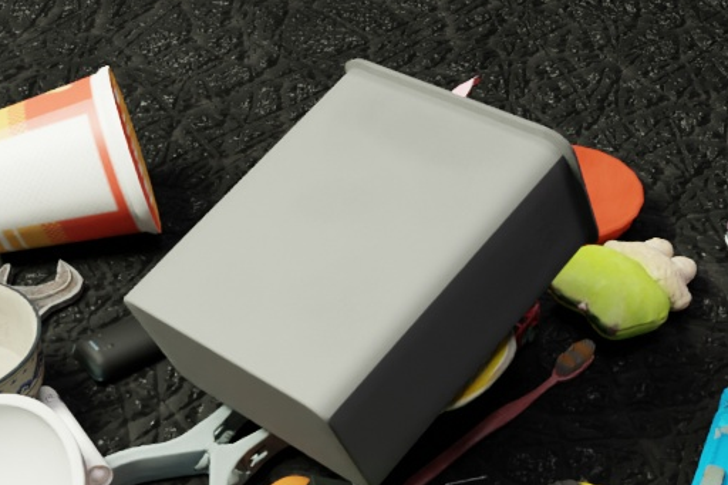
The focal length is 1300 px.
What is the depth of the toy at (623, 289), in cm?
94.6
